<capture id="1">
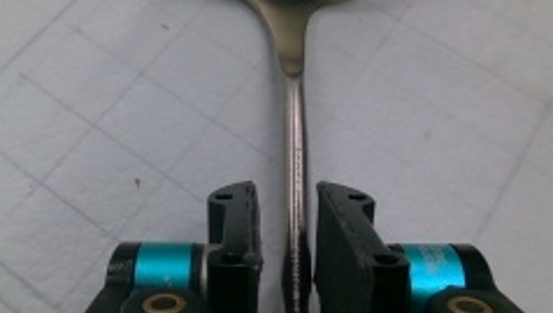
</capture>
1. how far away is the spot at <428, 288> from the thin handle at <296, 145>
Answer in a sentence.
The straight-line distance between the thin handle at <296, 145> and the spot at <428, 288> is 63mm.
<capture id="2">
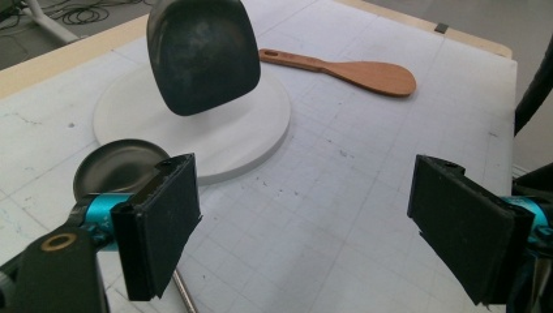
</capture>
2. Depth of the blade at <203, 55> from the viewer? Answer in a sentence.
The estimated depth of the blade at <203, 55> from the camera is 215mm.
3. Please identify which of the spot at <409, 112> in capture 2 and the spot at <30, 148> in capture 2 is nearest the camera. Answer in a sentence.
Measured from the camera, the closer of the spot at <409, 112> in capture 2 and the spot at <30, 148> in capture 2 is the spot at <30, 148> in capture 2.
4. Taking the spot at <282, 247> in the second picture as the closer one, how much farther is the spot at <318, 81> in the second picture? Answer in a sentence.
The difference in camera distance, the spot at <318, 81> in the second picture minus the spot at <282, 247> in the second picture, is 154mm.
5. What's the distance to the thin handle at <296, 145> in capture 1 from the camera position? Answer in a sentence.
The distance from the camera to the thin handle at <296, 145> in capture 1 is 129mm.
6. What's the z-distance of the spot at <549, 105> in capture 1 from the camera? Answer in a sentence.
The scene depth at the spot at <549, 105> in capture 1 is 146mm.
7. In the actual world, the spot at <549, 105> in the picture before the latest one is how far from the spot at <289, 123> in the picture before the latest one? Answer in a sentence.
The straight-line distance between the spot at <549, 105> in the picture before the latest one and the spot at <289, 123> in the picture before the latest one is 73mm.
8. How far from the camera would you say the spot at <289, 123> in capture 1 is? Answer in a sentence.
The z-distance from the camera to the spot at <289, 123> in capture 1 is 132mm.
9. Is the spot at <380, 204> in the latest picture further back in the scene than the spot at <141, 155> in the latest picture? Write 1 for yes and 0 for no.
1
